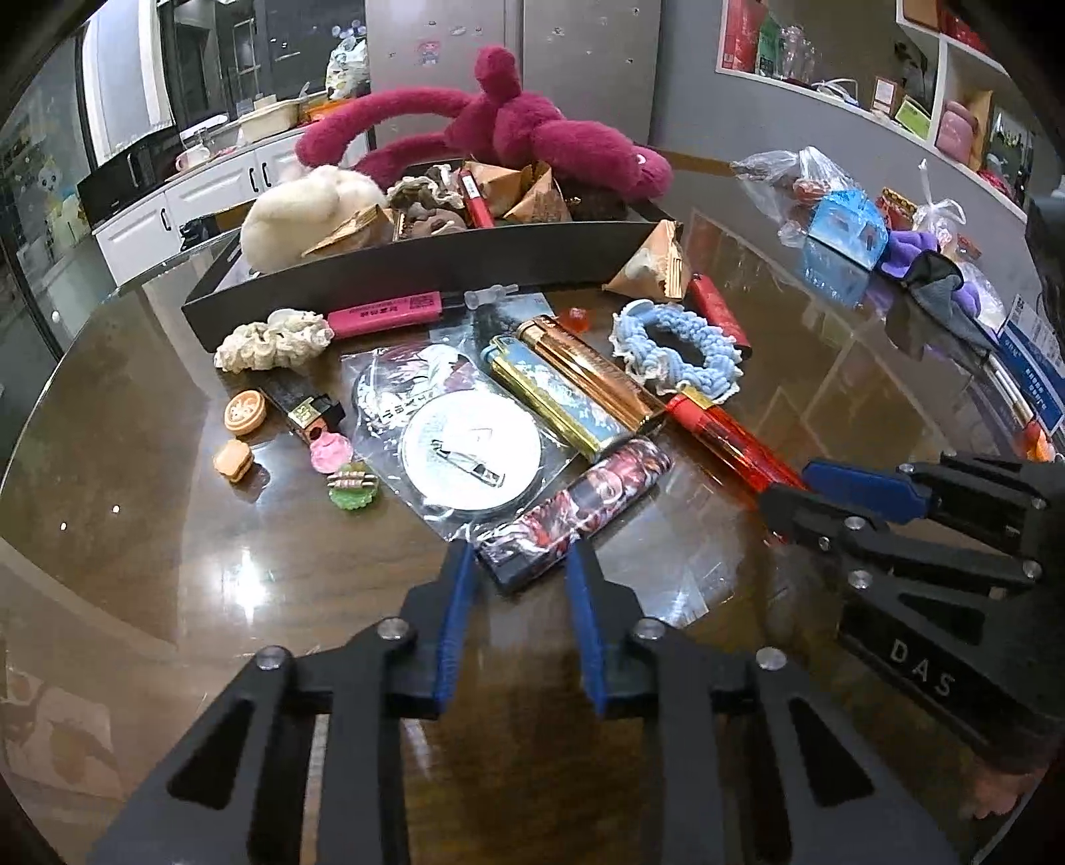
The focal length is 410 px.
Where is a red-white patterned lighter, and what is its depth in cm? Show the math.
Pixel: (579, 502)
Edge pixels: (563, 489), (592, 534)
Apparent size = √((592 - 563)² + (534 - 489)²) = 54 px
Physical size ≈ 1.8 cm
Distance = focal length · physical size / apparent size = 410 · 1.8 / 54 = 13.7 cm
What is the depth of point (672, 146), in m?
1.040
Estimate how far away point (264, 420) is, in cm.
17.1
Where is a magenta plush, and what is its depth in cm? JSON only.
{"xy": [505, 128], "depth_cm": 22.3}
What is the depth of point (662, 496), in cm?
15.2
